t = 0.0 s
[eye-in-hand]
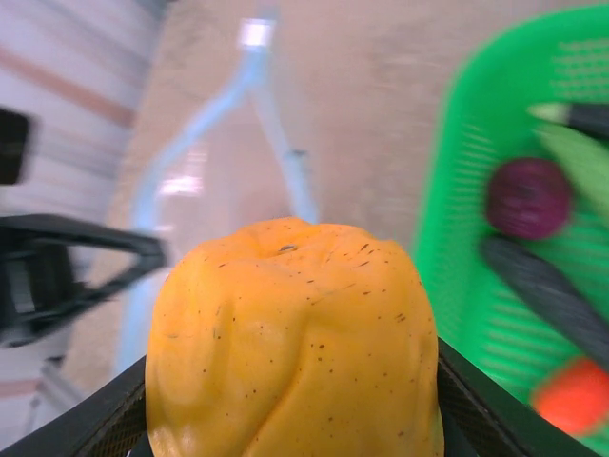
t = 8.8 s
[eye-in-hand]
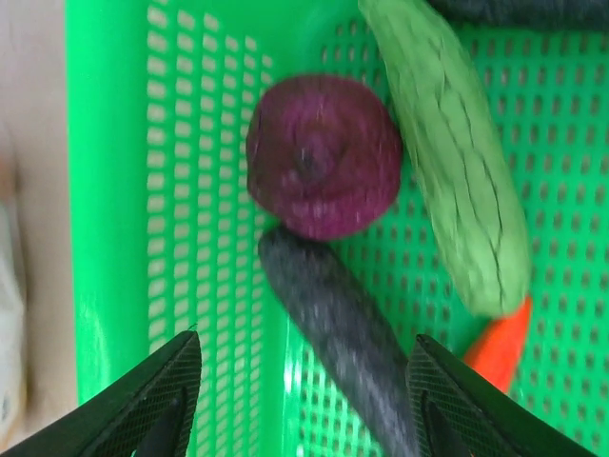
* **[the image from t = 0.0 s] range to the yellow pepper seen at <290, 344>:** 65 mm
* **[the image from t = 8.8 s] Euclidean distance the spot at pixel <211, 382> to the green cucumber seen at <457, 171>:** 132 mm
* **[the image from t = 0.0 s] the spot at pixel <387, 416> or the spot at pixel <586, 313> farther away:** the spot at pixel <586, 313>
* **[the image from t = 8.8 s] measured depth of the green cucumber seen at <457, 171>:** 135 mm
